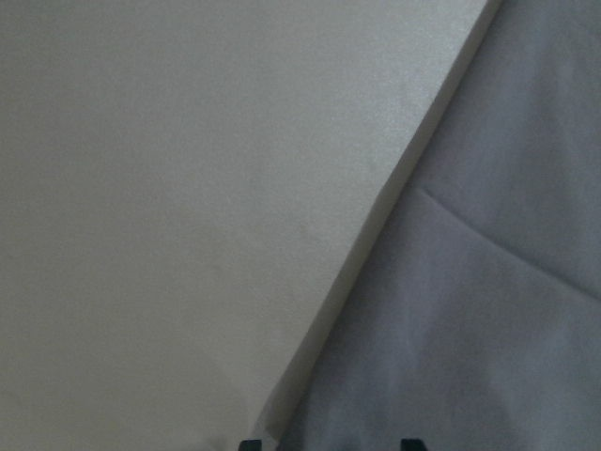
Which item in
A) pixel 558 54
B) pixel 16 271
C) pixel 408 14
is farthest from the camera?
pixel 558 54

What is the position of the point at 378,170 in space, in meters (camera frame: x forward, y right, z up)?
(0.179, 0.032, 0.024)

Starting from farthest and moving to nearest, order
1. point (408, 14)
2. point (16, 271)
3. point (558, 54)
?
1. point (558, 54)
2. point (408, 14)
3. point (16, 271)

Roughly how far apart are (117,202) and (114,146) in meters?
0.018

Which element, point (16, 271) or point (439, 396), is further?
point (439, 396)

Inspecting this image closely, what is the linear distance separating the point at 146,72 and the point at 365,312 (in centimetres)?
12.0

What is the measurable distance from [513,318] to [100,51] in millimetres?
202

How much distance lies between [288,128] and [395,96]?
50mm

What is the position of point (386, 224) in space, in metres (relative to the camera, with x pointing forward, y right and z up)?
(0.181, 0.035, 0.002)

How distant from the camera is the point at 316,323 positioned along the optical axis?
0.171 m

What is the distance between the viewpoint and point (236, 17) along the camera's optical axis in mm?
156

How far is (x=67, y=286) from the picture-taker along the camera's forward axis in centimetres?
13.9

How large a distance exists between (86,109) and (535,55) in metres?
0.198

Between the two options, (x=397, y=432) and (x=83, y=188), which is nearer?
(x=83, y=188)

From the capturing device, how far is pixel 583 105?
0.707ft

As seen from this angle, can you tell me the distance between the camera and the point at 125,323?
146 mm

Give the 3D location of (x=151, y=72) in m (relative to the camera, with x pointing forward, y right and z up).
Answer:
(0.147, -0.050, 0.052)

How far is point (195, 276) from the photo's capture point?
0.504 feet

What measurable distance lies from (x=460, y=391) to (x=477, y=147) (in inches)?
4.30

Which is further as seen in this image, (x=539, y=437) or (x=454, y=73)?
(x=539, y=437)

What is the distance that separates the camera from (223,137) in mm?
156

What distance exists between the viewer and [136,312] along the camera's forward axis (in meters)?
0.147

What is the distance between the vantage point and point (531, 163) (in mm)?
205
